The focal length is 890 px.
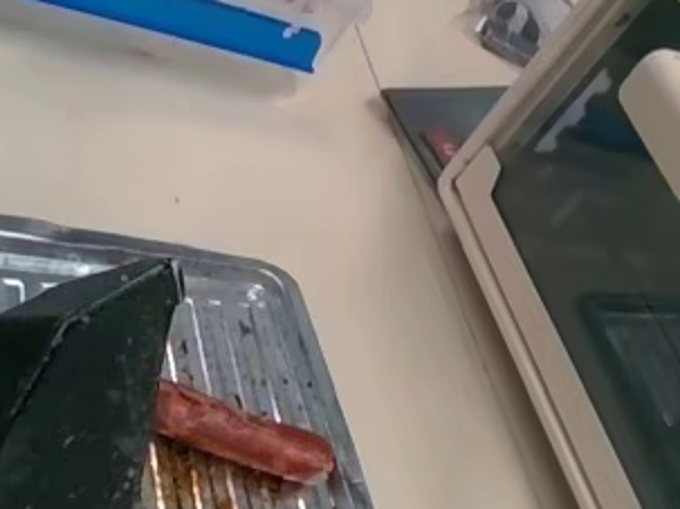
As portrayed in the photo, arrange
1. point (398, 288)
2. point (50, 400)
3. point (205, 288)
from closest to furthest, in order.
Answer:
point (50, 400), point (205, 288), point (398, 288)

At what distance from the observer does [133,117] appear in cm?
39.5

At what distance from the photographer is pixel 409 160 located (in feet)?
1.60

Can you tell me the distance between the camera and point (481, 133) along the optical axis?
16.59 inches

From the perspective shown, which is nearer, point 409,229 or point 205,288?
point 205,288

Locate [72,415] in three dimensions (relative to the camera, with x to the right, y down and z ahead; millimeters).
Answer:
(-22, 13, 76)

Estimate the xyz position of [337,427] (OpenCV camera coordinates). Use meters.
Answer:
(0.000, 0.063, 0.330)

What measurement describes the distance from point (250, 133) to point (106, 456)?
1.173 ft

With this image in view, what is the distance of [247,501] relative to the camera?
30.0cm

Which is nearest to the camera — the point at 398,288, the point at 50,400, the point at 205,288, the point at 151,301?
the point at 50,400

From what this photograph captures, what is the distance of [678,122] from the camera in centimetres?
29.0

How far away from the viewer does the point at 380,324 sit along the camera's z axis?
393 mm

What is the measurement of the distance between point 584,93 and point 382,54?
19.7 cm

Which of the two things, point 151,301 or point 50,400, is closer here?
point 50,400

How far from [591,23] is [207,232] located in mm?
188

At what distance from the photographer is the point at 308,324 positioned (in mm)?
359

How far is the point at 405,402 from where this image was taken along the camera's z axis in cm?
36.9

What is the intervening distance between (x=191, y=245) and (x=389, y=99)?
180mm

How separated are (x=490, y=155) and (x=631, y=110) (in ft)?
0.38

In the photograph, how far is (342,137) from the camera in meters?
0.47

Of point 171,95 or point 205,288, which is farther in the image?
point 171,95

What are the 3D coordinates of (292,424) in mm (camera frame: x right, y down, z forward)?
(-16, 61, 323)

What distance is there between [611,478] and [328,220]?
0.17 metres
